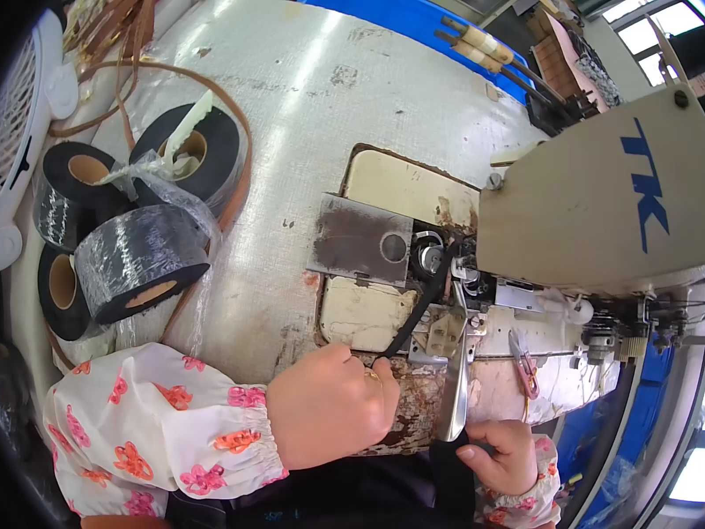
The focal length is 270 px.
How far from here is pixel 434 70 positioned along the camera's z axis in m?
0.27

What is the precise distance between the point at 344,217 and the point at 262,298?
0.09 m

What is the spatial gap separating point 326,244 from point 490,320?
0.18m

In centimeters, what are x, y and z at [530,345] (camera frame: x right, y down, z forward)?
(21.6, 10.2, 27.0)

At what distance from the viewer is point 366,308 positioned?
0.22 metres

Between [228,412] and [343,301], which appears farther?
[343,301]

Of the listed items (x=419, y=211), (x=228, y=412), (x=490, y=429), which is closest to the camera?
(x=228, y=412)

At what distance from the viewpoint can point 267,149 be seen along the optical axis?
0.21 meters

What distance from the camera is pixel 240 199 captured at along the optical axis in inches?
7.54

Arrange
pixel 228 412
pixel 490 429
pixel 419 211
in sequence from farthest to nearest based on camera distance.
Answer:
pixel 419 211, pixel 490 429, pixel 228 412

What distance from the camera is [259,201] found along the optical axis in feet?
0.66

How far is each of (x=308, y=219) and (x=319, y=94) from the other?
128 mm

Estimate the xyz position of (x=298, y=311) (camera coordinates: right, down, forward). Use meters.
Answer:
(-0.042, 0.036, 0.205)

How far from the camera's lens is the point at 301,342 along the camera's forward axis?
0.20 meters

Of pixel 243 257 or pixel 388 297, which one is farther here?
pixel 388 297

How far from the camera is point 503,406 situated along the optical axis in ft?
0.82

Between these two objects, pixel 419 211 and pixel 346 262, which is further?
pixel 419 211

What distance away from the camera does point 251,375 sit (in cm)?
18.8

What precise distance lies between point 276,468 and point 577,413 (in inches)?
76.20

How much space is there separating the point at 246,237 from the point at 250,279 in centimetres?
3.2

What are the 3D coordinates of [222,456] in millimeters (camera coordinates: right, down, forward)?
(-73, 102, 106)

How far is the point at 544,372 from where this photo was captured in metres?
0.28

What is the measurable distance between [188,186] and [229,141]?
4.1 centimetres
